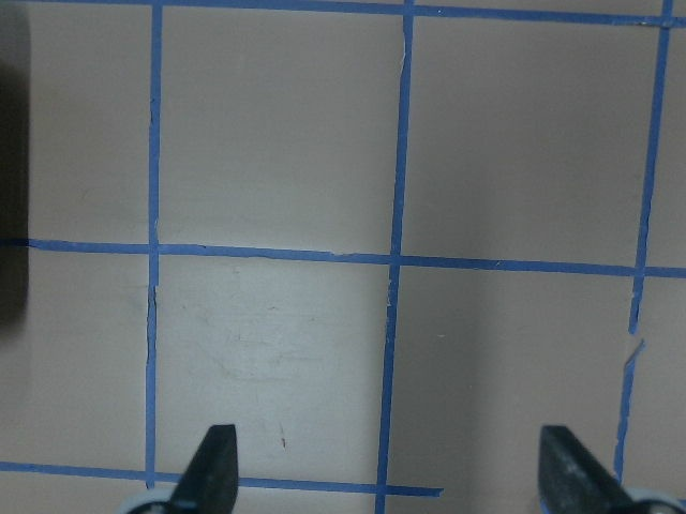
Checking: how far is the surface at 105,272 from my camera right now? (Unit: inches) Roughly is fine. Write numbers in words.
twenty inches
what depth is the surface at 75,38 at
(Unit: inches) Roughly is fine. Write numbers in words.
eighteen inches
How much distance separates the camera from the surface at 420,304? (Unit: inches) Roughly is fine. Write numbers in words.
twenty inches
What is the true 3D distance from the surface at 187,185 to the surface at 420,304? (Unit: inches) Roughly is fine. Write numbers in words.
ten inches
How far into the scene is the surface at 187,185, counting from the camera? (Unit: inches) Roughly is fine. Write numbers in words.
nineteen inches
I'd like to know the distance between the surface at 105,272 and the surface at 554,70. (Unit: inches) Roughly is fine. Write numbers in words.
nineteen inches
